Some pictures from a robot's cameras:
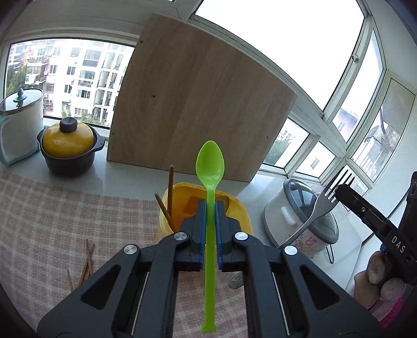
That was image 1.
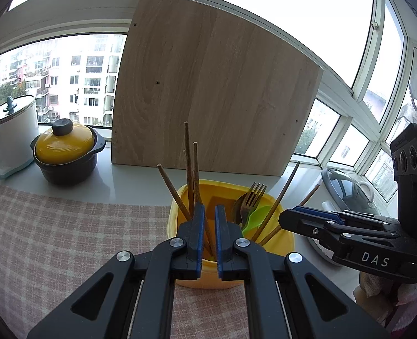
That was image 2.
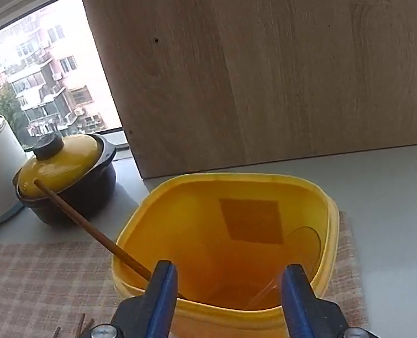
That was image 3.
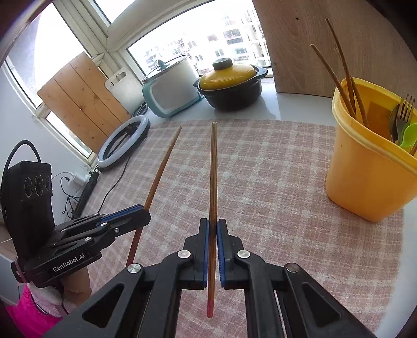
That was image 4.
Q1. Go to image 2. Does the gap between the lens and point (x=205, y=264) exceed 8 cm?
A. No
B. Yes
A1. B.

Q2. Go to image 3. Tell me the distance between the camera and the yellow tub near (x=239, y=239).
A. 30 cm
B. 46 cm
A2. A.

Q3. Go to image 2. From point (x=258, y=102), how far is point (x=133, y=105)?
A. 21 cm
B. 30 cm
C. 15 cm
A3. B.

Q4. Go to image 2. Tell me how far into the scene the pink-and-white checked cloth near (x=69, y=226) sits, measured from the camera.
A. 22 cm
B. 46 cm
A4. A.

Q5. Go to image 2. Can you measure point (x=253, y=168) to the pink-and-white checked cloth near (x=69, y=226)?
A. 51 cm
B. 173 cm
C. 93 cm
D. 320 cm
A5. A.

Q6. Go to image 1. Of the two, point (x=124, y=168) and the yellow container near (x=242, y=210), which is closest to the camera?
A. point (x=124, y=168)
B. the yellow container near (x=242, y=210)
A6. B.

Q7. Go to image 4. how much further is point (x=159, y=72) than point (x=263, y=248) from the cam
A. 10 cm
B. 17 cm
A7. B.

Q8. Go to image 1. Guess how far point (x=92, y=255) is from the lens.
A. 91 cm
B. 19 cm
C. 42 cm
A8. B.

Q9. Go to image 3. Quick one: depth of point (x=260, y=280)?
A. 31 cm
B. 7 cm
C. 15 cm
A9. A.

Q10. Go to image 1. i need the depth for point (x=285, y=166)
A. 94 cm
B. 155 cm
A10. A.

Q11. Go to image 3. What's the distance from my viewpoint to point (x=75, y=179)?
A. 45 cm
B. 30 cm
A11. A.

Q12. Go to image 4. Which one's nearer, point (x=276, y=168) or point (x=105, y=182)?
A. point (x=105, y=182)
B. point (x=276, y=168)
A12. B.

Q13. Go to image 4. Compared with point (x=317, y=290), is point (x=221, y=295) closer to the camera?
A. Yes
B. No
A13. B.

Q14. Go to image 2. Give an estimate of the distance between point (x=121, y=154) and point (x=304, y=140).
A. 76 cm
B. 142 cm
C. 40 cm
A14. A.

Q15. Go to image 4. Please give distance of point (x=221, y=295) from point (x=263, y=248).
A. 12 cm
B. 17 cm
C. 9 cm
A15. C.

